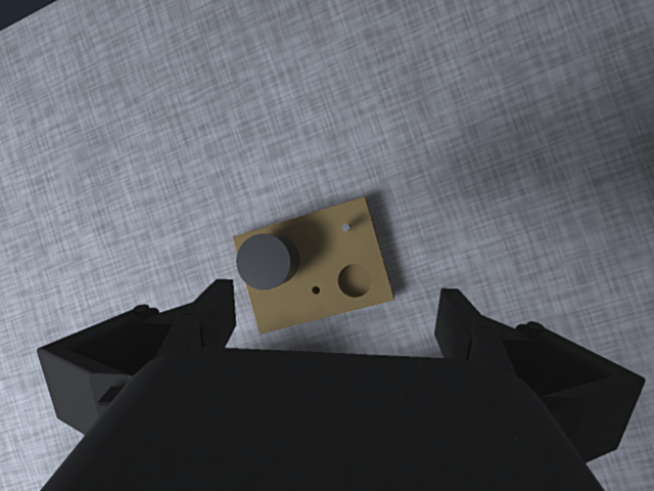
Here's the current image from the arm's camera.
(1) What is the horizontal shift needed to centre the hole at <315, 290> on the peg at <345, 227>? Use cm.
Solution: 4.6 cm
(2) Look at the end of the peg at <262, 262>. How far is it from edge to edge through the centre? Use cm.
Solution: 3.4 cm
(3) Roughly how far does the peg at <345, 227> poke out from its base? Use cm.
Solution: 1.2 cm
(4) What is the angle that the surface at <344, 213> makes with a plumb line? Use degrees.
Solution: 90 deg
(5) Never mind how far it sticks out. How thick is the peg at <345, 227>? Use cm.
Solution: 0.5 cm
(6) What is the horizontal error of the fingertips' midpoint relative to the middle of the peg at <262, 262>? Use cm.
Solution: 5.4 cm
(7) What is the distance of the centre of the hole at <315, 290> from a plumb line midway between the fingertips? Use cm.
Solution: 2.6 cm
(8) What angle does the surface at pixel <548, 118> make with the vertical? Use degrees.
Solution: 90 deg
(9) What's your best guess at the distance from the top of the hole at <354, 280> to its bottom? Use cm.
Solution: 0.8 cm
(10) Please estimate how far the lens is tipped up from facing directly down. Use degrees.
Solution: 9 deg
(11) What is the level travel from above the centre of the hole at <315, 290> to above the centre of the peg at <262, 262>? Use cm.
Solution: 3.4 cm
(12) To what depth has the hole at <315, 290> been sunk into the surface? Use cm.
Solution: 0.6 cm
